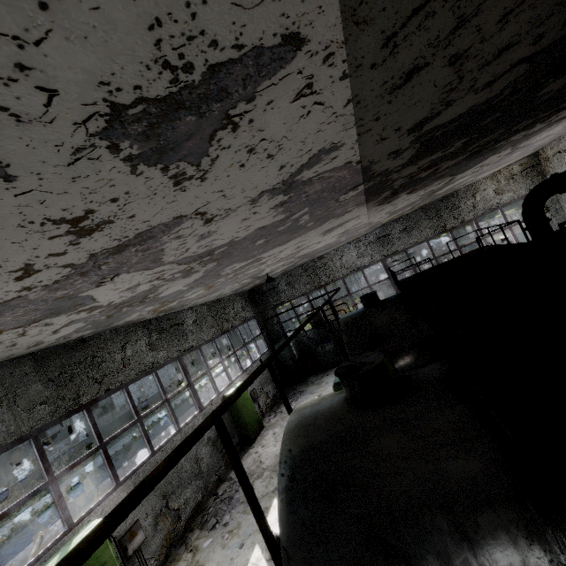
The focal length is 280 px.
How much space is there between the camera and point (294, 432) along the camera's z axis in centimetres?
409

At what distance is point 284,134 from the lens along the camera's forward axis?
8.59ft

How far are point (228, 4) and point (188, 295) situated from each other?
9219 mm

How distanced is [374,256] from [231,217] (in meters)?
15.0

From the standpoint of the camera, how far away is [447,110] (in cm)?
380

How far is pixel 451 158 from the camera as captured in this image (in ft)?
22.9

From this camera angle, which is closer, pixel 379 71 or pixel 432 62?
pixel 379 71

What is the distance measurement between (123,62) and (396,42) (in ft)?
6.22

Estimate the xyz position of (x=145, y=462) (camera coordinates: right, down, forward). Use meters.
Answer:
(-4.25, 5.56, 8.75)

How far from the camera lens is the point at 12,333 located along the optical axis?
496 cm

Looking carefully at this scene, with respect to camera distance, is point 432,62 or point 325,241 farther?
point 325,241

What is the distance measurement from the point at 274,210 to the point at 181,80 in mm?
3118

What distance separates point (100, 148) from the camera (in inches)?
71.6

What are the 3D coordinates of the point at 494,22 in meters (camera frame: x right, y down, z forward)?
(1.78, -2.18, 2.37)

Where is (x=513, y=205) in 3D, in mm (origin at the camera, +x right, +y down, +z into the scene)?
(25210, -8468, 30969)

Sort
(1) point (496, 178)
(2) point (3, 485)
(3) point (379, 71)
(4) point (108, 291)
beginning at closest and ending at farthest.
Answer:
(3) point (379, 71) < (4) point (108, 291) < (1) point (496, 178) < (2) point (3, 485)

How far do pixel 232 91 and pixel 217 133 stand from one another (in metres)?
0.39

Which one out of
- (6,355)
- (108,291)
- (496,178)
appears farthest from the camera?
(496,178)

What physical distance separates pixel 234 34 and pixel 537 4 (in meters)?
2.78

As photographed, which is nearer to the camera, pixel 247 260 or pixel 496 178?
pixel 247 260

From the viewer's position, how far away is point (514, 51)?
3.03 meters

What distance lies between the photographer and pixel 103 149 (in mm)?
1836

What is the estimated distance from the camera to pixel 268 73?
6.03ft
